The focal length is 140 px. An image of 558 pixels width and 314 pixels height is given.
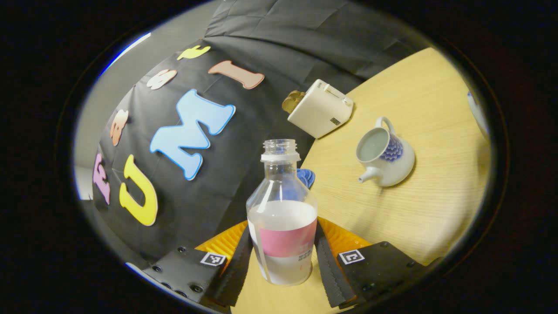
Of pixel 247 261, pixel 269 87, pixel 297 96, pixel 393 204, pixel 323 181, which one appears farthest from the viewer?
pixel 269 87

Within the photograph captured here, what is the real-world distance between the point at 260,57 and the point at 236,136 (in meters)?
0.65

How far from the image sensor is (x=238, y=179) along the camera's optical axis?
1.676ft

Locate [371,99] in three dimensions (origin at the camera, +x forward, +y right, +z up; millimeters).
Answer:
(326, 288, 212)

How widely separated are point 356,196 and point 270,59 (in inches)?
37.26

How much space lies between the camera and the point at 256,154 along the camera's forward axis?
0.54 meters

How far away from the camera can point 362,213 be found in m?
0.19

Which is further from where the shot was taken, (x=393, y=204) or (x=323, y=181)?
(x=323, y=181)

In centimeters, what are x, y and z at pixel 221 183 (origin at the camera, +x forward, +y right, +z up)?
(49.2, -22.0, -10.6)

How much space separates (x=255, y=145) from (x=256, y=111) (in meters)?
0.17

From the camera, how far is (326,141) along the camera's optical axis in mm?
511

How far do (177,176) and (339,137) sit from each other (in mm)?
637

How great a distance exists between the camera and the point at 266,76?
0.63 m

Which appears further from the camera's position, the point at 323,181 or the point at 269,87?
the point at 269,87

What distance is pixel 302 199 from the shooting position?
103mm

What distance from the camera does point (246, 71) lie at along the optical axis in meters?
0.60

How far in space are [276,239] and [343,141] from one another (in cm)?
38.6

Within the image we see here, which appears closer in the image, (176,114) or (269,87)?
(176,114)

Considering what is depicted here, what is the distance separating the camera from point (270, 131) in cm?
57.4

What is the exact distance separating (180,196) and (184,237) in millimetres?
231

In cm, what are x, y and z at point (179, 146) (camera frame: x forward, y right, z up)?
(46.5, -40.9, 6.1)

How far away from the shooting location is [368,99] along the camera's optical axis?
34.4cm

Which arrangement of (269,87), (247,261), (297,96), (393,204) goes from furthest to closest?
(269,87) > (297,96) > (393,204) > (247,261)
